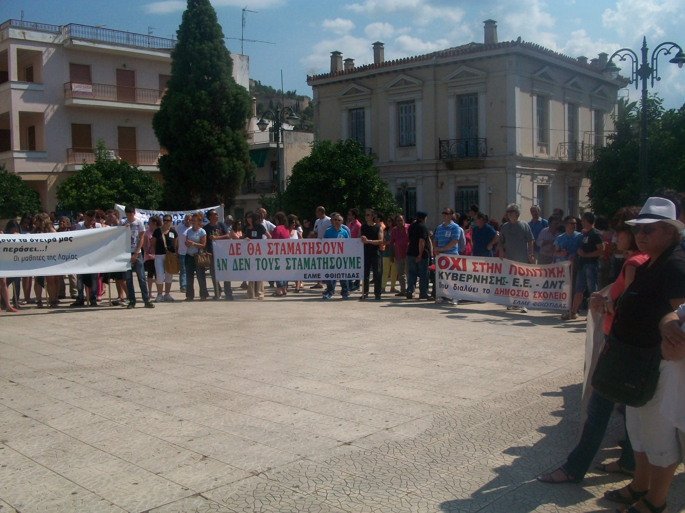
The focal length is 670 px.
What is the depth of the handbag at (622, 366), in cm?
350.0
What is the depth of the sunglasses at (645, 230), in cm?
359.9
